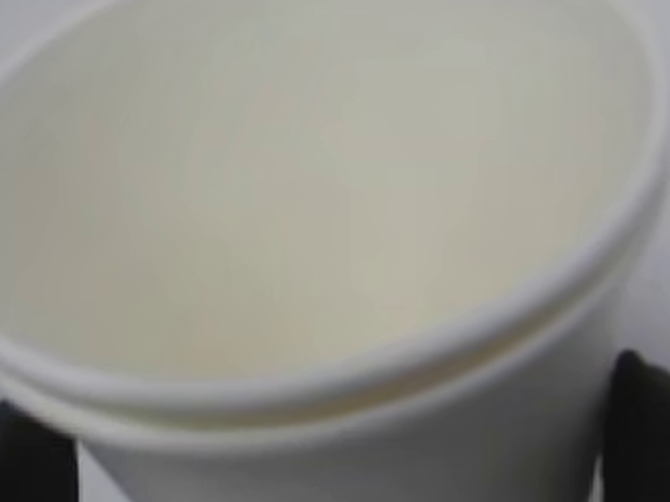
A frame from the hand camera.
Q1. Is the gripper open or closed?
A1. open, fingers spread apart

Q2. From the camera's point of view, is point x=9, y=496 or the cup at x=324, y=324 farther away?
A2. the cup at x=324, y=324

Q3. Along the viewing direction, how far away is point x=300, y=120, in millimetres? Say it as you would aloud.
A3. one hundred twenty-seven millimetres

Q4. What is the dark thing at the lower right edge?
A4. a black gripper finger

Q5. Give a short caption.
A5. Close-up of a white paper cup between gripper fingers

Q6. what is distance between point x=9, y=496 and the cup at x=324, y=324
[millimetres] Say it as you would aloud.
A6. fifty-six millimetres

